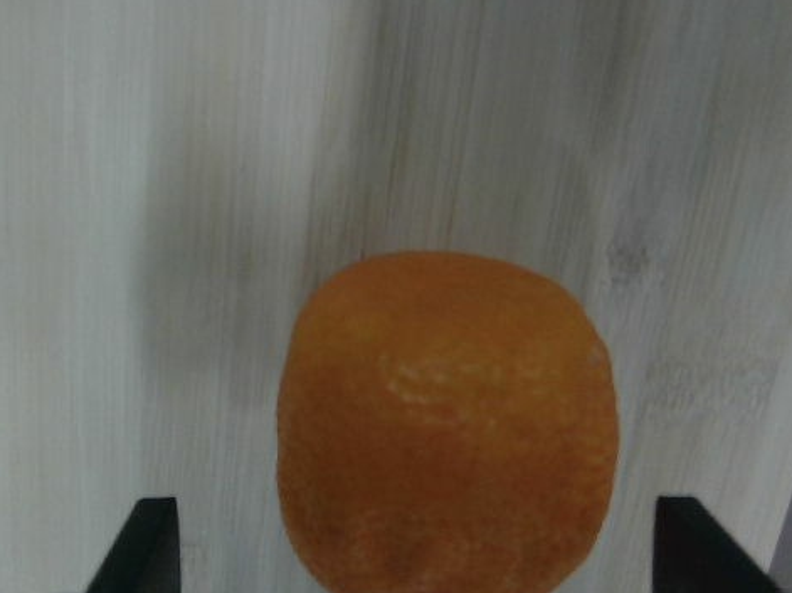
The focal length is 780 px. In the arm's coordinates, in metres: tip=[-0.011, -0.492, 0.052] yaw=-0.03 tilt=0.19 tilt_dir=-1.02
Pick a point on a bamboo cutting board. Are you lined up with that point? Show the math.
Bamboo cutting board: pixel (216, 68)
Spot straight below the gripper: (409, 517)
Error right in the picture ≈ -0.037 m
Error up in the picture ≈ 0.089 m
Picture right, in the arm's axes = (cos(yaw), sin(yaw)) = (cos(-0.03), sin(-0.03)) = (1.000, -0.030)
Picture up, in the arm's axes = (-sin(yaw), cos(yaw)) = (0.030, 1.000)
Move = error right × picture right + error up × picture up = -0.037 × (1.000, -0.030) + 0.089 × (0.030, 1.000) = (-0.034, 0.090) m
Target = tip + move = (-0.011, -0.492) + (-0.034, 0.090) = (-0.045, -0.402) m
Length of the move = √((-0.034)² + 0.090²) = 0.096 m
Lined up (within 0.02 m)? 0.096 ≥ 0.02, so no
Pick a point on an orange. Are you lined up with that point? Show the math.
Orange: pixel (448, 407)
Spot straight below the gripper: (409, 517)
Error right in the picture ≈ 0.004 m
Error up in the picture ≈ 0.034 m
Picture right, in the arm's axes = (cos(yaw), sin(yaw)) = (cos(-0.03), sin(-0.03)) = (1.000, -0.030)
Picture up, in the arm's axes = (-sin(yaw), cos(yaw)) = (0.030, 1.000)
Move = error right × picture right + error up × picture up = 0.004 × (1.000, -0.030) + 0.034 × (0.030, 1.000) = (0.005, 0.034) m
Target = tip + move = (-0.011, -0.492) + (0.005, 0.034) = (-0.006, -0.458) m
Length of the move = √(0.005² + 0.034²) = 0.034 m
Lined up (within 0.02 m)? 0.034 ≥ 0.02, so no
